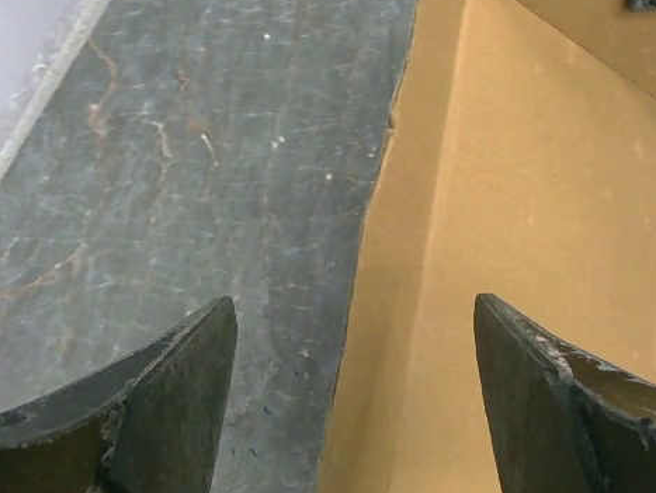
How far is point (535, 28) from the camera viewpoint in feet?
0.78

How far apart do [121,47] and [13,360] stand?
0.28m

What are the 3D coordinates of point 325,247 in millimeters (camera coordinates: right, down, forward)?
(-2, 1, 413)

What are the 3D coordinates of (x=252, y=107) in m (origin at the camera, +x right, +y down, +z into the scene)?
(-0.063, -0.117, 0.462)

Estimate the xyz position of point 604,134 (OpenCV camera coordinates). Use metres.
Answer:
(0.137, -0.056, 0.262)

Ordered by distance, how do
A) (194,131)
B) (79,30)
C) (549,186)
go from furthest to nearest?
(79,30) > (194,131) > (549,186)

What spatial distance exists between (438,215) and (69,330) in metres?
0.32

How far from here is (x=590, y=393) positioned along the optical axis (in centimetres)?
7.9

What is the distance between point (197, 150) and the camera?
0.45 meters

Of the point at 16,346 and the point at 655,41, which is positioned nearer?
the point at 655,41

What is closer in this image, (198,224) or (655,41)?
(655,41)

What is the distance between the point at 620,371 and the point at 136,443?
0.08 meters

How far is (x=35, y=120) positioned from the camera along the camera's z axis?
480 mm

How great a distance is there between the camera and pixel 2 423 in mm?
76

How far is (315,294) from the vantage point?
15.82 inches

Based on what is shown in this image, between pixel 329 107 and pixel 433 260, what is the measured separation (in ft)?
0.92

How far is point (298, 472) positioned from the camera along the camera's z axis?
36.3cm

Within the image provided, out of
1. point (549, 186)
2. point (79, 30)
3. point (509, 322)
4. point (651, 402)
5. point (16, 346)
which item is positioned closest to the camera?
point (651, 402)

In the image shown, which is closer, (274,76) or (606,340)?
(606,340)

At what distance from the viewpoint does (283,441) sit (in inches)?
14.57

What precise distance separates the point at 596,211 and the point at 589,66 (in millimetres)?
71

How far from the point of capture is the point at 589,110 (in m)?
0.26

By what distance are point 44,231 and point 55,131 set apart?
0.09 m
